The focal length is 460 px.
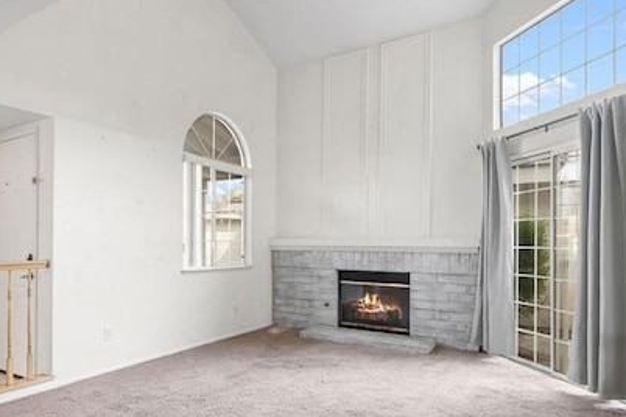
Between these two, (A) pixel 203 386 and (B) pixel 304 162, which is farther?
(B) pixel 304 162

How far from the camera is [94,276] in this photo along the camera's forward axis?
12.3 feet

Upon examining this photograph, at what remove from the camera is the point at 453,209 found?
5178mm

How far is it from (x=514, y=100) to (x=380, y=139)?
1489mm

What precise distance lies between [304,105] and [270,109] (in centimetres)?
46

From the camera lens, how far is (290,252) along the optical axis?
6.04 m

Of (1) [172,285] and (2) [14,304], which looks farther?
(1) [172,285]

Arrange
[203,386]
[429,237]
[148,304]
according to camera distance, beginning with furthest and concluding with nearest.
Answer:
[429,237], [148,304], [203,386]

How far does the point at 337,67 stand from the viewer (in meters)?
6.05

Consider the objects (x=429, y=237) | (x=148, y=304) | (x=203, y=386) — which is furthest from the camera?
(x=429, y=237)

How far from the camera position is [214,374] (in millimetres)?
3823

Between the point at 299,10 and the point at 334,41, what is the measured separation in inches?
22.8

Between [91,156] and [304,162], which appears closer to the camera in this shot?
[91,156]

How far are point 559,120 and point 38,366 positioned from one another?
4663 mm

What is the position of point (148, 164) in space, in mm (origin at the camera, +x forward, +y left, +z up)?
(4323, 1563, 412)

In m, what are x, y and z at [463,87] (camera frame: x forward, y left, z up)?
(5.22, -1.60, 1.28)

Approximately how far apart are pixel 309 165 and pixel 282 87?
3.90ft

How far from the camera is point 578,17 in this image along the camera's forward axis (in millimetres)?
4125

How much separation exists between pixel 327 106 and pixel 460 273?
104 inches

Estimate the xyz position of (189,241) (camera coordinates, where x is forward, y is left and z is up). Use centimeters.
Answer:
(488, 134, -37)

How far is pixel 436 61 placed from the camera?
5387 mm

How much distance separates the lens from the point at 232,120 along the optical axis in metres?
5.56

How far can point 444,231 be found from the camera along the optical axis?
17.1 feet
